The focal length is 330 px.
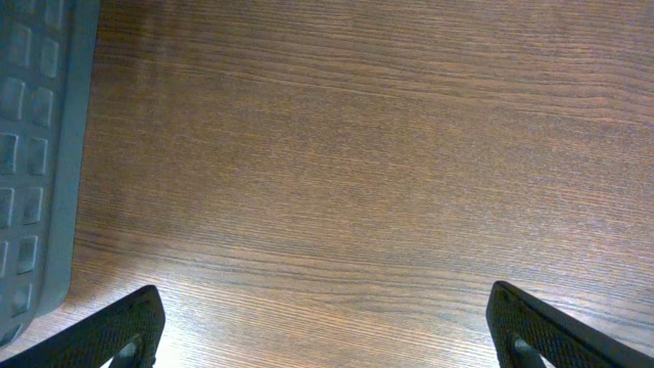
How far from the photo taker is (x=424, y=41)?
263 mm

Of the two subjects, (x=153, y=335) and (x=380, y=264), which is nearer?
(x=153, y=335)

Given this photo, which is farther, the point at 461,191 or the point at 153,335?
the point at 461,191

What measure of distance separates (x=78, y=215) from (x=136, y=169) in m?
0.071

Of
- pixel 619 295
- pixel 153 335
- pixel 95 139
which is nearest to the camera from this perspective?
pixel 153 335

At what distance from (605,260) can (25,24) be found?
1.449 ft

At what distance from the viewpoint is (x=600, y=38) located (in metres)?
0.245

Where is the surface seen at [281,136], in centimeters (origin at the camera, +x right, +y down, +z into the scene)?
(-3.9, -4.0, 27.6)

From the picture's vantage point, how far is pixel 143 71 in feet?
0.963

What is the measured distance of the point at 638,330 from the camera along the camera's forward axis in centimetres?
23.7

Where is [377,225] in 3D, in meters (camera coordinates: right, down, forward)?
(0.039, 0.032, 0.263)

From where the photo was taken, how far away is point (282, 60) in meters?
0.277

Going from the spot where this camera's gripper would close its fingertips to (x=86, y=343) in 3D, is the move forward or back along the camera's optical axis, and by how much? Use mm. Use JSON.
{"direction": "back", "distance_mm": 29}

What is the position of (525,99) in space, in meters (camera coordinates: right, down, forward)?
(0.151, -0.065, 0.251)

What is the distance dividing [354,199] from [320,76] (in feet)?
0.345

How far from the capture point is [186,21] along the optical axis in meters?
0.289

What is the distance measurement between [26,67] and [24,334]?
243mm

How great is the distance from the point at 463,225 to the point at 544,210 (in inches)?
2.37

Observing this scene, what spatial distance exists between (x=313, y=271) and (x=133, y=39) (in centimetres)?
26.0

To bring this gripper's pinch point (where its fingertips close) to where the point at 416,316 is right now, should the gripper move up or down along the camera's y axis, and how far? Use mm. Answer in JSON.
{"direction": "down", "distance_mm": 69}

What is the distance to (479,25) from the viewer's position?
257 millimetres

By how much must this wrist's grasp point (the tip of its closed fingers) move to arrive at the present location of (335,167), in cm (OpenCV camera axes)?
(0.7, -4.8, 17.4)

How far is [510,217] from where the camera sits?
0.823ft

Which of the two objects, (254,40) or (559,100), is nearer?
(559,100)

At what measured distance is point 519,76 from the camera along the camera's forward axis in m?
0.252

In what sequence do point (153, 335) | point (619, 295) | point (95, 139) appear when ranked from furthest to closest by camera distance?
point (95, 139), point (619, 295), point (153, 335)

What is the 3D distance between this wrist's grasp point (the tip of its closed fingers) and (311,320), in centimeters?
19.0
